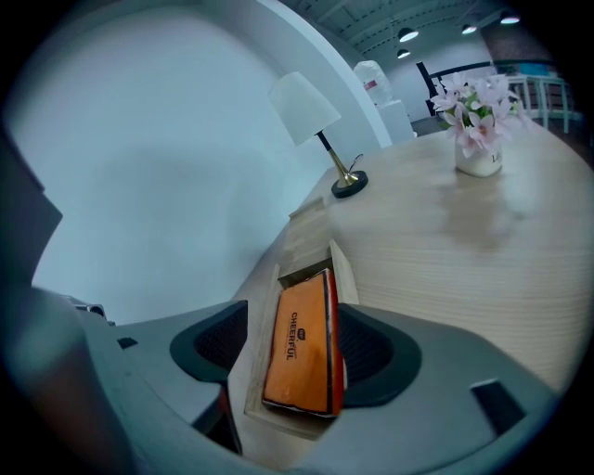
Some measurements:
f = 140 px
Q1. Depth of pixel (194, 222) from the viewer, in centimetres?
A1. 37.5

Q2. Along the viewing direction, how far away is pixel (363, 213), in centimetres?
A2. 32.3

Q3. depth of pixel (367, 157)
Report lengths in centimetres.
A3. 54.0

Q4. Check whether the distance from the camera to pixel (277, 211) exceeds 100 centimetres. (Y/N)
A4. N

